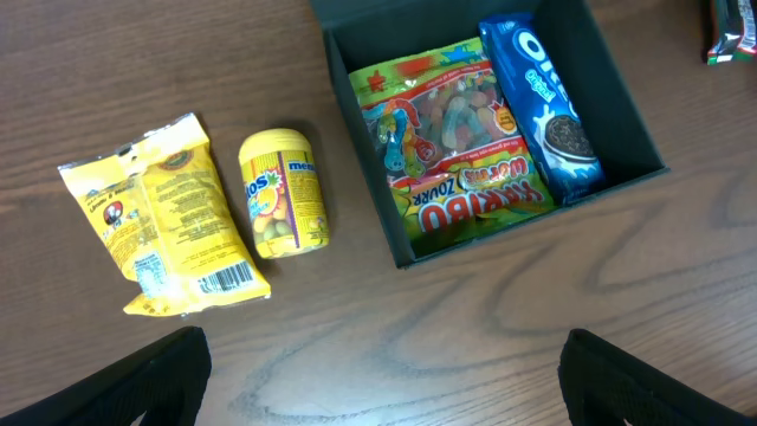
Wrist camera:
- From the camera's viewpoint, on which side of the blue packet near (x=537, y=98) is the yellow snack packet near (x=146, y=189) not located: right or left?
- Right.
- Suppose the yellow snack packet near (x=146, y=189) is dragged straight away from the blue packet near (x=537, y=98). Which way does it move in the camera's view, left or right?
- Left.
